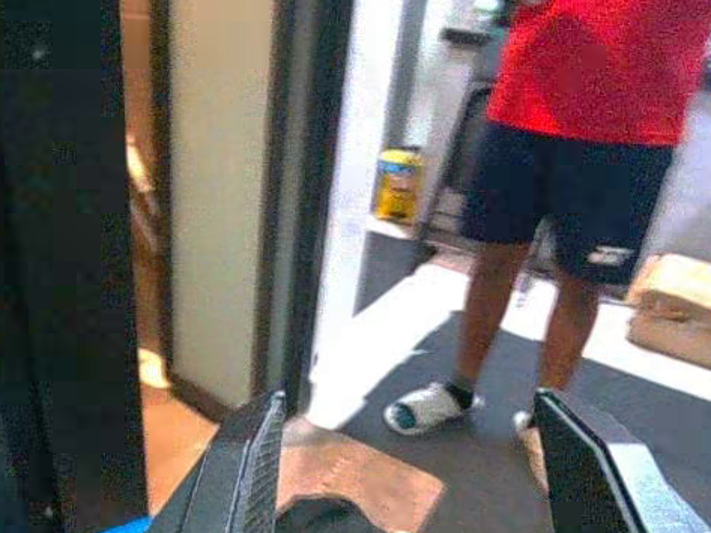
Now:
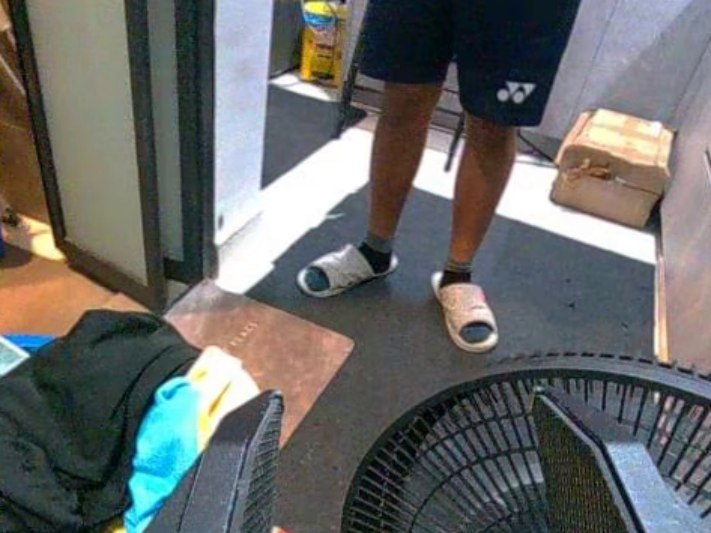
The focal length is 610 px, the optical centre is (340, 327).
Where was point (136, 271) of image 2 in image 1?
[238, 405]
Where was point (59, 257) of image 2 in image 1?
[163, 385]
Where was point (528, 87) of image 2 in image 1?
[619, 251]
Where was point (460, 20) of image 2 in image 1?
[554, 193]
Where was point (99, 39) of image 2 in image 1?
[233, 206]
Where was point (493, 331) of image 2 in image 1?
hidden
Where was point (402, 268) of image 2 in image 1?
[483, 406]
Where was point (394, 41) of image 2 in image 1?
[492, 208]
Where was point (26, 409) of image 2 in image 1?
out of view
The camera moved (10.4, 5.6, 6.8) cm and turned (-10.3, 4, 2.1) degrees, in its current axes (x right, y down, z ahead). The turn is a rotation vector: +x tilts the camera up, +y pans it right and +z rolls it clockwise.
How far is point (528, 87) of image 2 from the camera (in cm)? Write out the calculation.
Match in image 1: (619, 251)
Lens distortion: small
With the camera's turn undone = (619, 251) rotated by (10.3, -4, -2.1) degrees = (574, 130)
Disparity in x = 574 − 528 = 46 px
Pixels from centre = 574 − 340 = 234 px
Depth = (focal length × move right − pixels from centre × move ahead) ÷ disparity = (610 × 10.4 − 234 × 6.8) ÷ 46 = (6344 − 1591.2) ÷ 46 = 4752.8 ÷ 46 = 103.3 cm
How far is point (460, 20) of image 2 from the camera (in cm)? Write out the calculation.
Match in image 1: (554, 193)
Lens distortion: small
With the camera's turn undone = (554, 193) rotated by (10.3, -4, -2.1) degrees = (511, 69)
Disparity in x = 511 − 460 = 51 px
Pixels from centre = 511 − 340 = 171 px
Depth = (focal length × move right − pixels from centre × move ahead) ÷ disparity = (610 × 10.4 − 171 × 6.8) ÷ 51 = (6344 − 1162.8) ÷ 51 = 5181.2 ÷ 51 = 101.6 cm
